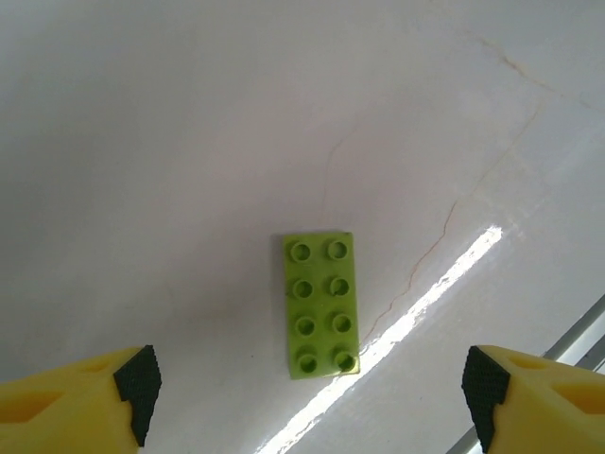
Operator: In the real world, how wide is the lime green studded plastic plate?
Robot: 30 mm
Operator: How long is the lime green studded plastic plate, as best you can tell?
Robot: 62 mm
